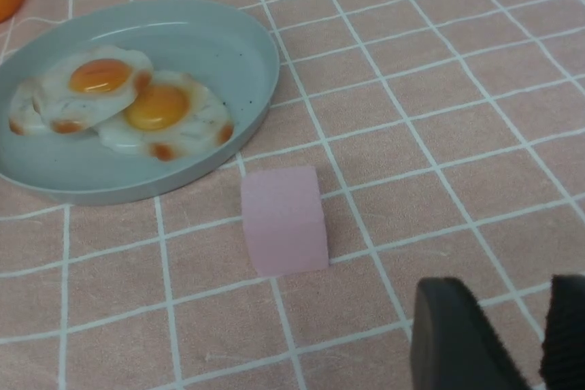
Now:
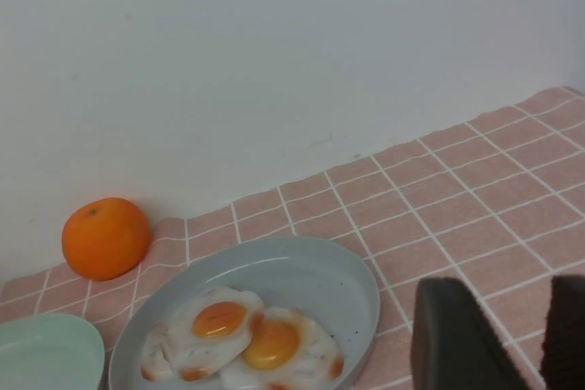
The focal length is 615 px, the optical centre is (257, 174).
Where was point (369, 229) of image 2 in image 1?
[278, 3]
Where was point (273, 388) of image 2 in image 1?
[156, 148]
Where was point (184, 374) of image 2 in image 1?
[56, 126]
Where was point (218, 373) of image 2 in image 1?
[95, 129]
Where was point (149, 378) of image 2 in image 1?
[18, 132]
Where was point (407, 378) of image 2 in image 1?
[296, 148]
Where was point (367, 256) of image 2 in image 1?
[272, 29]
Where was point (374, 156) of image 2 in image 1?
out of view
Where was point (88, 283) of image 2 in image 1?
out of view
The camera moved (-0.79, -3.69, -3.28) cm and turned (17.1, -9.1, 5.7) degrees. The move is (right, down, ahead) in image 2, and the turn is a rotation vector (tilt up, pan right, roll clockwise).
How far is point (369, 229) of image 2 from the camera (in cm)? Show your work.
Same point in image 1: (278, 3)
Lens distortion: small
Without the rotation = (278, 3) rotated by (-17.1, 9.1, -5.7) degrees = (367, 184)
Parallax in y = 184 - 229 = -45 px
Pixels from centre = 184 - 174 = 10 px
Depth = (focal length * move down - pixels from centre * move ahead) / parallax = (615 * (-3.69) - 10 * (-3.28)) / (-45) = (-2269.35 - (-32.8)) / (-45) = -2236.55 / (-45) = 49.7 cm
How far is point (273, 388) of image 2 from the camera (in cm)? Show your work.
Same point in image 1: (156, 148)
Lens distortion: small
Without the rotation = (156, 148) rotated by (-17.1, 9.1, -5.7) degrees = (261, 340)
Parallax in y = 340 - 388 = -48 px
Pixels from centre = 340 - 174 = 166 px
Depth = (focal length * move down - pixels from centre * move ahead) / parallax = (615 * (-3.69) - 166 * (-3.28)) / (-48) = (-2269.35 - (-544.48)) / (-48) = -1724.87 / (-48) = 35.9 cm
